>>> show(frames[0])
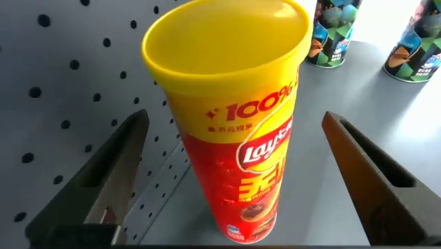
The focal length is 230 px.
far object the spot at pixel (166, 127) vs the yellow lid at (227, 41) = The spot at pixel (166, 127).
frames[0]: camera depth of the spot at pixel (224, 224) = 191 millimeters.
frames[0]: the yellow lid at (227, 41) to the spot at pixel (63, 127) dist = 118 millimeters.
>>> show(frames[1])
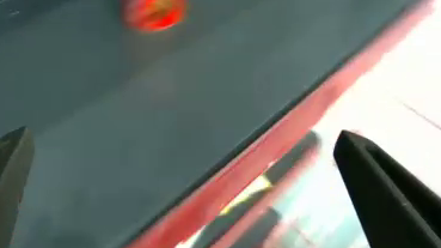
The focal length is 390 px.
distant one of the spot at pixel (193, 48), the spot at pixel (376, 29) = The spot at pixel (376, 29).
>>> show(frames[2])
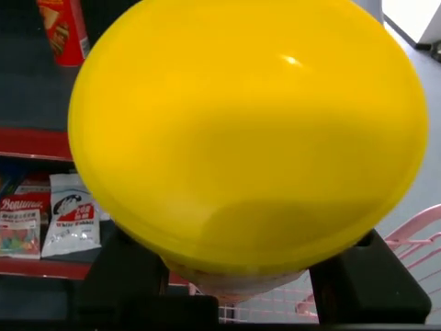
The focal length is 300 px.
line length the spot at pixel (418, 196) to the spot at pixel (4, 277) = 1998 millimeters.
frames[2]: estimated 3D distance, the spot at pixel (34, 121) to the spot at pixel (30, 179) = 510 millimeters.
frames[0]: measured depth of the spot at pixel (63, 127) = 139 millimeters.
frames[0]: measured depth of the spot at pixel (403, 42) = 336 millimeters.
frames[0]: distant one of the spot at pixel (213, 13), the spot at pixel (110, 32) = The spot at pixel (110, 32).
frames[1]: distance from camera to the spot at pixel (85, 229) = 308 millimeters.
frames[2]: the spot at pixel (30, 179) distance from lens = 823 millimeters.
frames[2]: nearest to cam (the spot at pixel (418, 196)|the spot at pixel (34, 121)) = The spot at pixel (34, 121).
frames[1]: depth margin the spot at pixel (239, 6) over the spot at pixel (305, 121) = 81 millimeters.
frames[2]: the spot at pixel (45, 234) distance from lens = 724 millimeters.
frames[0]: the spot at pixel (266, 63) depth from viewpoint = 74 millimeters.
